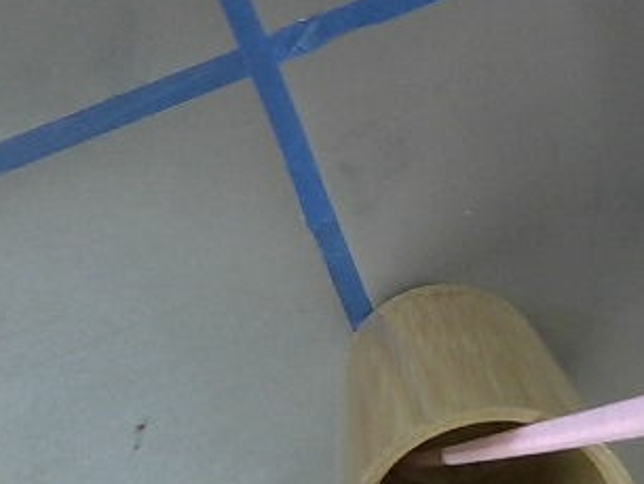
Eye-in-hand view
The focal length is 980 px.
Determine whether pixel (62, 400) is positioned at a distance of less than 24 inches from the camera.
yes
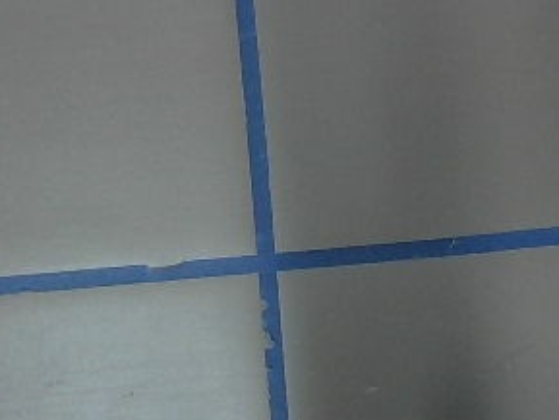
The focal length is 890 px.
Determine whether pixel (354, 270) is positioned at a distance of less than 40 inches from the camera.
yes
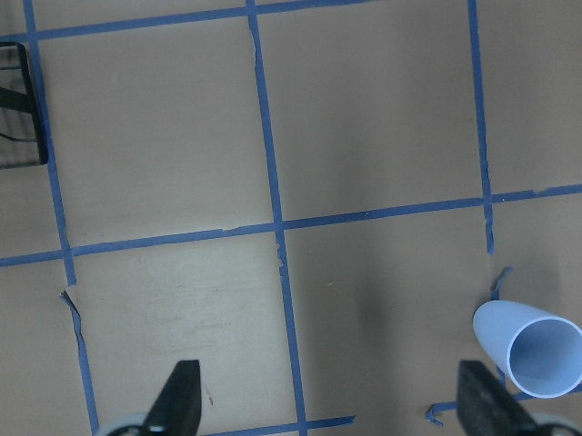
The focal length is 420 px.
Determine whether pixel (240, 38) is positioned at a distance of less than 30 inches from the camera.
yes
